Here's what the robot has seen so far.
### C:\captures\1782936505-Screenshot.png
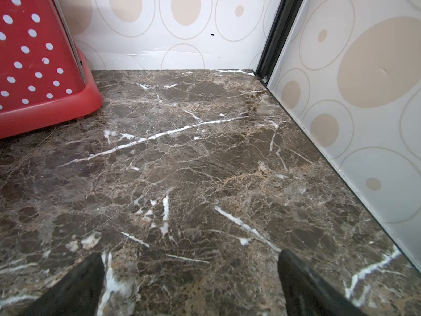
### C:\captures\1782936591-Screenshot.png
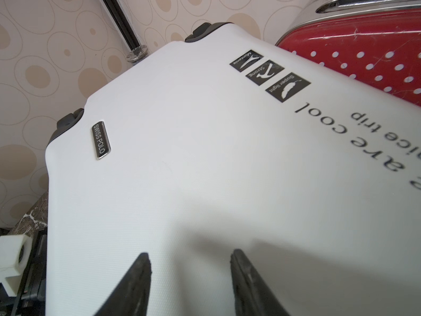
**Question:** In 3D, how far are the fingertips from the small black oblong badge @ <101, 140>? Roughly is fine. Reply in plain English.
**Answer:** 16 cm.

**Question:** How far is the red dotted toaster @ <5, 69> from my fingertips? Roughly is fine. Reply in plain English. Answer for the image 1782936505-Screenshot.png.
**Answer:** About 26 cm from the red dotted toaster @ <5, 69>.

